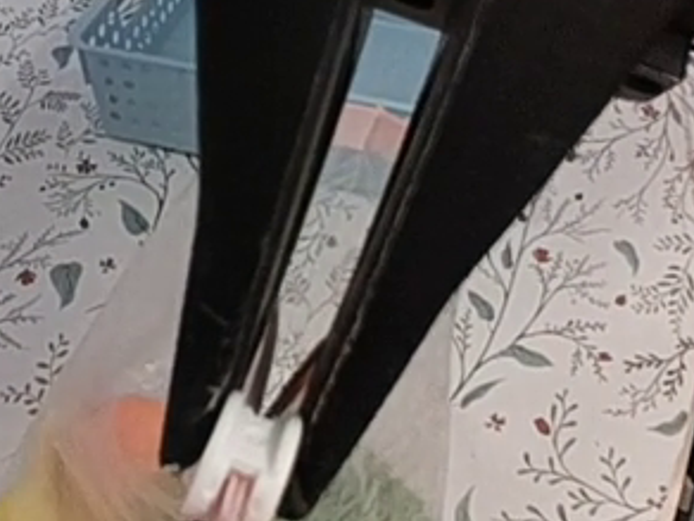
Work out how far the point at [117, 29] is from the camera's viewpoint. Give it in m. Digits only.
0.519
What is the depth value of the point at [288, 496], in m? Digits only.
0.093
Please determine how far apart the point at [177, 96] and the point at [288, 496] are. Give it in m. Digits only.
0.422
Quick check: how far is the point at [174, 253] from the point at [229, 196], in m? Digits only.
0.396
